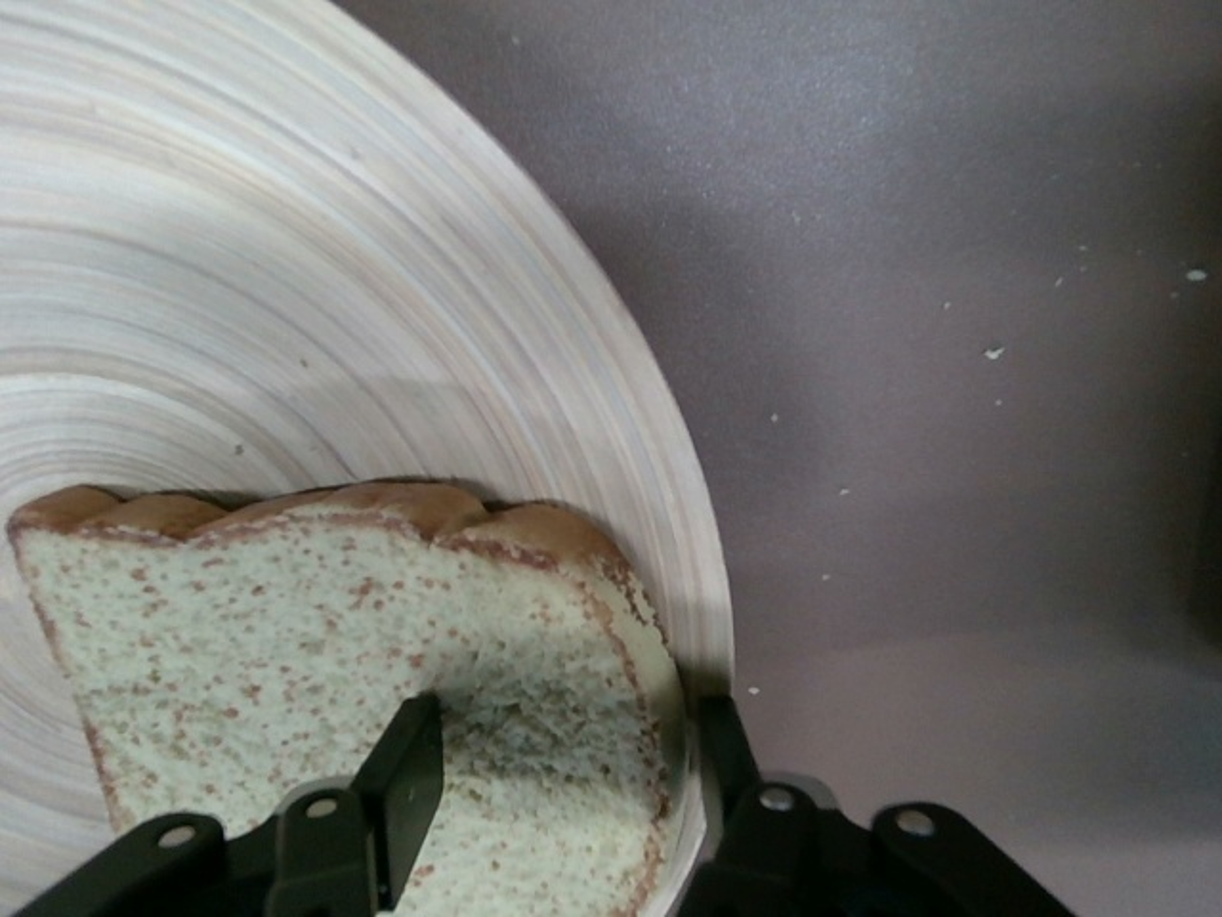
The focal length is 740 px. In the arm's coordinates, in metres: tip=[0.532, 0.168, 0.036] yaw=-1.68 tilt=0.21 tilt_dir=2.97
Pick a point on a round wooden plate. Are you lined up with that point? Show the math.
Round wooden plate: pixel (287, 277)
Going straight down, the gripper lands at: (567, 730)
Offset right in the image ≈ -0.054 m
Offset up in the image ≈ 0.097 m
Image right, in the arm's axes = (cos(yaw), sin(yaw)) = (cos(-1.68), sin(-1.68)) = (-0.109, -0.994)
Image up, in the arm's axes = (-sin(yaw), cos(yaw)) = (0.994, -0.109)
Move = offset right · image right + offset up · image up = -0.054 · (-0.109, -0.994) + 0.097 · (0.994, -0.109) = (0.102, 0.043) m
New position = tip + move = (0.532, 0.168) + (0.102, 0.043) = (0.634, 0.211) m
Distance to move = √(0.102² + 0.043²) = 0.111 m
Lined up (within 0.02 m)? 0.111 ≥ 0.02, so no
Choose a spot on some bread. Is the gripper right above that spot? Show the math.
Bread: pixel (239, 650)
Going straight down, the gripper lands at: (567, 730)
Offset right in the image ≈ -0.071 m
Offset up in the image ≈ 0.019 m
Image right, in the arm's axes = (cos(yaw), sin(yaw)) = (cos(-1.68), sin(-1.68)) = (-0.109, -0.994)
Image up, in the arm's axes = (-sin(yaw), cos(yaw)) = (0.994, -0.109)
Move = offset right · image right + offset up · image up = -0.071 · (-0.109, -0.994) + 0.019 · (0.994, -0.109) = (0.027, 0.069) m
New position = tip + move = (0.532, 0.168) + (0.027, 0.069) = (0.559, 0.237) m
Distance to move = √(0.027² + 0.069²) = 0.074 m
Lined up (within 0.02 m)? 0.074 ≥ 0.02, so no
